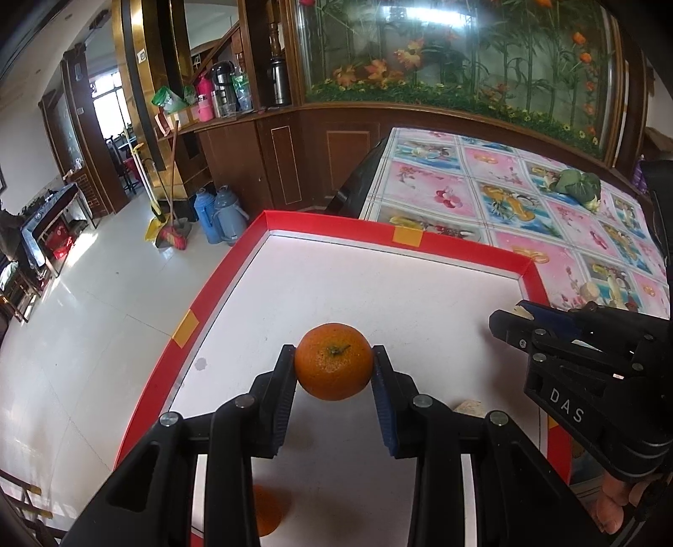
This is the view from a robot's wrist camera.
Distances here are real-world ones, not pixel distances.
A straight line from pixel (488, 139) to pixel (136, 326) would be 2104 mm long.
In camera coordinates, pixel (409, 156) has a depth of 405 mm.
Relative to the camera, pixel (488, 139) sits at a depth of 938 mm.
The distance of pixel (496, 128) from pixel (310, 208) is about 1178 mm.
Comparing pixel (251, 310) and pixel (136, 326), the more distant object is pixel (136, 326).
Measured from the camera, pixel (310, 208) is 1574 mm away.
